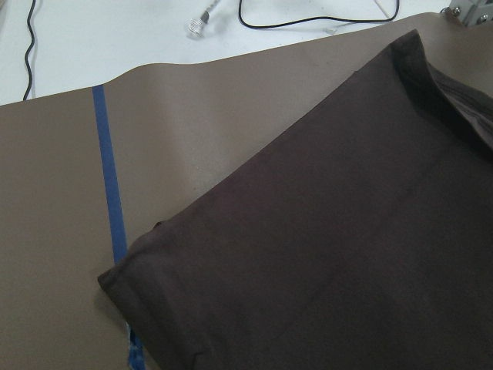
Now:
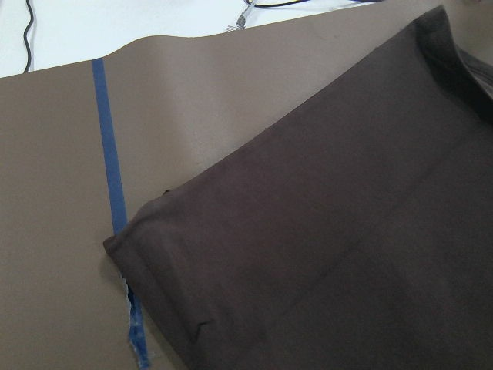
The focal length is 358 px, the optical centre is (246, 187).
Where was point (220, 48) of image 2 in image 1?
[217, 74]
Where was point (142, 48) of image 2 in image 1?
[141, 75]
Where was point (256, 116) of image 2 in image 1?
[251, 141]
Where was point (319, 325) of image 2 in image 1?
[312, 348]
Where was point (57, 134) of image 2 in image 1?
[59, 160]
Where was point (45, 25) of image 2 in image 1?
[45, 46]
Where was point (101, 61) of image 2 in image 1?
[101, 88]
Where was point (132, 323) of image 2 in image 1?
[132, 347]
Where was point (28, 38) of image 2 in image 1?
[30, 60]
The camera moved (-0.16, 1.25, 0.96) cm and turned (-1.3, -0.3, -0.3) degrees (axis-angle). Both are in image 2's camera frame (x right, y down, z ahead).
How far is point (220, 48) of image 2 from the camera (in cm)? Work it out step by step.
Match in image 1: (217, 74)
Lens distortion: small
Corrected for the turn = (217, 74) rotated by (1.3, 0.3, 0.3) degrees = (219, 65)
Disparity in y = 65 - 48 = 17 px
Pixels from centre = 65 - 187 = -122 px
Depth = (focal length × move down - pixels from centre × move ahead) / disparity = (358 × 1.25 - (-122) × 0.96) / 17 = (447.5 - (-117.12)) / 17 = 564.62 / 17 = 33.2 cm
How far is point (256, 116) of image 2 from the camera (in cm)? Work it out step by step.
Match in image 1: (251, 141)
Lens distortion: small
Corrected for the turn = (251, 141) rotated by (1.3, 0.3, 0.3) degrees = (253, 133)
Disparity in y = 133 - 116 = 17 px
Pixels from centre = 133 - 187 = -54 px
Depth = (focal length × move down - pixels from centre × move ahead) / disparity = (358 × 1.25 - (-54) × 0.96) / 17 = (447.5 - (-51.84)) / 17 = 499.34 / 17 = 29.4 cm
